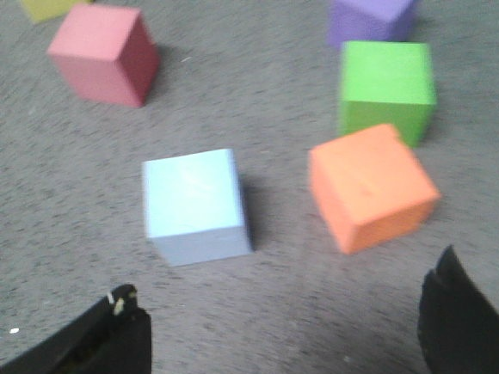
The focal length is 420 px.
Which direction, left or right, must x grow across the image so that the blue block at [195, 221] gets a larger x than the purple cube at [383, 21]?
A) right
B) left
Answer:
B) left
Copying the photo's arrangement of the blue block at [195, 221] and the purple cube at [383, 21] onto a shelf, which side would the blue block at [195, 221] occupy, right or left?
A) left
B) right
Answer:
A) left
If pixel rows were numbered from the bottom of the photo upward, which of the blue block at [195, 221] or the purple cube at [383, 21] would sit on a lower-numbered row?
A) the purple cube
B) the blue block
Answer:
B) the blue block
